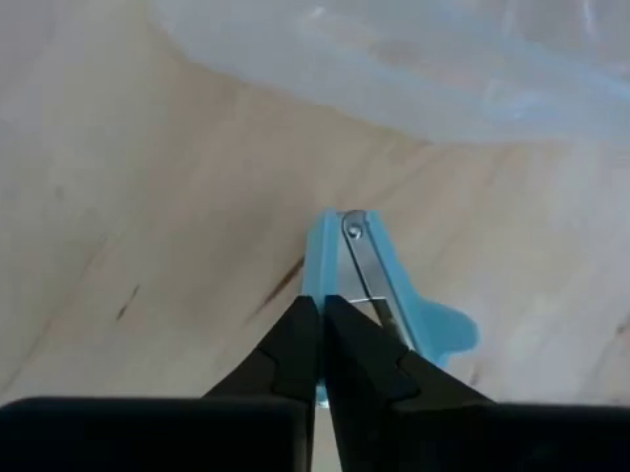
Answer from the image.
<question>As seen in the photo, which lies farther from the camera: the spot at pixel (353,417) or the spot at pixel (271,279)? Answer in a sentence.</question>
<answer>Between the spot at pixel (353,417) and the spot at pixel (271,279), the object deeper in the scene is the spot at pixel (271,279).</answer>
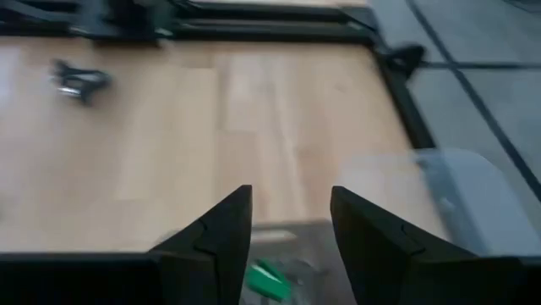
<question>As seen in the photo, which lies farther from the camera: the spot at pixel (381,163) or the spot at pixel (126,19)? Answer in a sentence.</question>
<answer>Between the spot at pixel (381,163) and the spot at pixel (126,19), the object deeper in the scene is the spot at pixel (126,19).</answer>
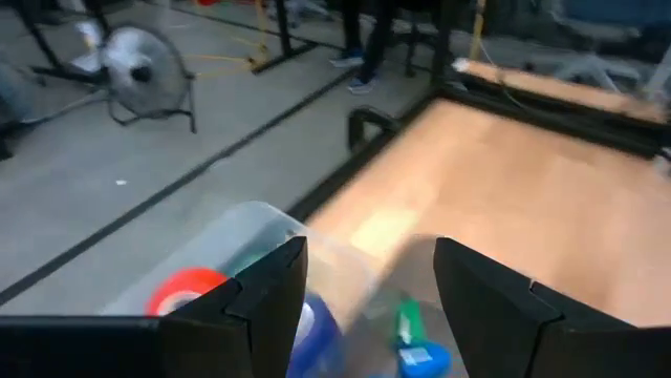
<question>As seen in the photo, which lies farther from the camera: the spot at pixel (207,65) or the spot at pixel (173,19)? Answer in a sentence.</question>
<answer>Between the spot at pixel (207,65) and the spot at pixel (173,19), the object deeper in the scene is the spot at pixel (173,19).</answer>
